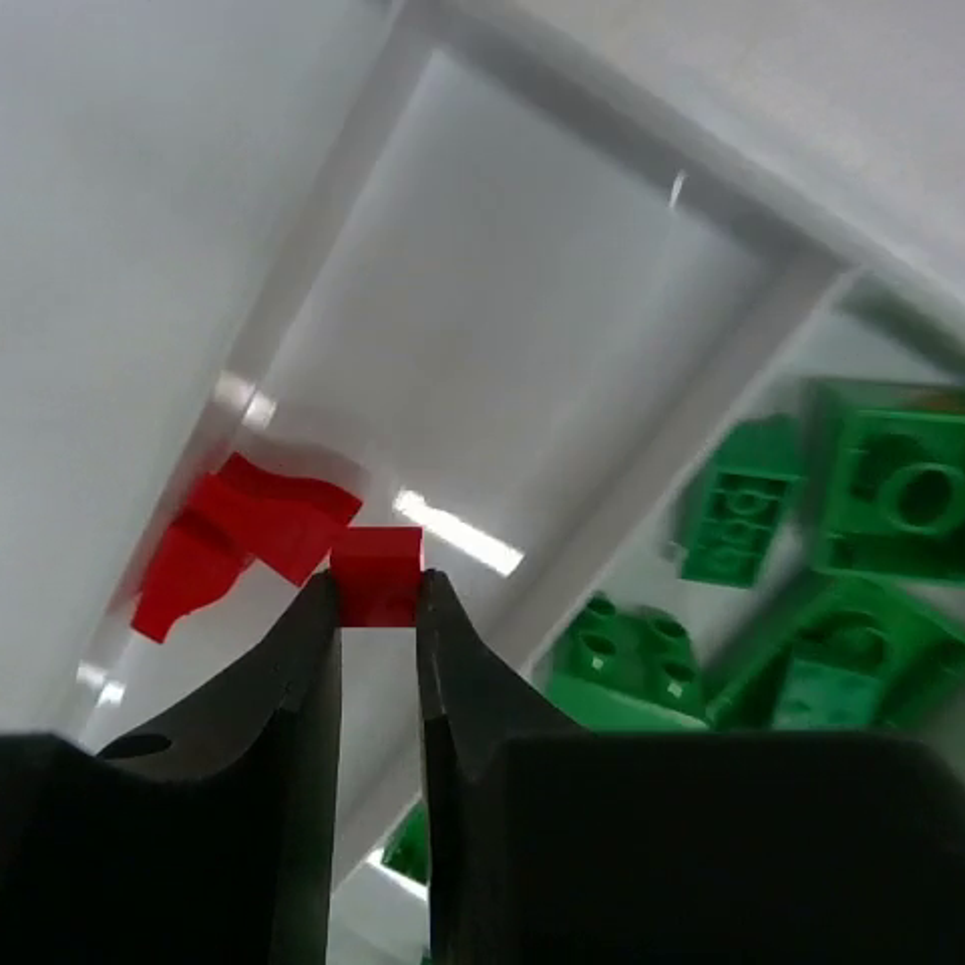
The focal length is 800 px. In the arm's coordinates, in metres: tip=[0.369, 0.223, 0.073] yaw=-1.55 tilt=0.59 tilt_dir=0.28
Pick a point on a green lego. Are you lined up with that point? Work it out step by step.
Green lego: at (927, 467)
Going straight down, the gripper lands at: (384, 591)
Error right in the image ~ 0.094 m
Error up in the image ~ 0.024 m
Image right, in the arm's axes = (cos(yaw), sin(yaw)) = (cos(-1.55), sin(-1.55)) = (0.021, -1.000)
Image up, in the arm's axes = (-sin(yaw), cos(yaw)) = (1.000, 0.021)
Move = error right * image right + error up * image up = 0.094 * (0.021, -1.000) + 0.024 * (1.000, 0.021) = (0.026, -0.093) m
Target = tip + move = (0.369, 0.223) + (0.026, -0.093) = (0.395, 0.130) m
Distance to move = sqrt(0.026**2 + (-0.093)**2) = 0.097 m
Lined up (within 0.02 m)? 0.097 >= 0.02, so no
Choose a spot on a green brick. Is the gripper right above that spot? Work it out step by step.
Green brick: at (825, 622)
Going straight down, the gripper lands at: (384, 591)
Error right in the image ~ 0.086 m
Error up in the image ~ -0.013 m
Image right, in the arm's axes = (cos(yaw), sin(yaw)) = (cos(-1.55), sin(-1.55)) = (0.021, -1.000)
Image up, in the arm's axes = (-sin(yaw), cos(yaw)) = (1.000, 0.021)
Move = error right * image right + error up * image up = 0.086 * (0.021, -1.000) + (-0.013) * (1.000, 0.021) = (-0.011, -0.086) m
Target = tip + move = (0.369, 0.223) + (-0.011, -0.086) = (0.358, 0.137) m
Distance to move = sqrt((-0.011)**2 + (-0.086)**2) = 0.087 m
Lined up (within 0.02 m)? 0.087 >= 0.02, so no
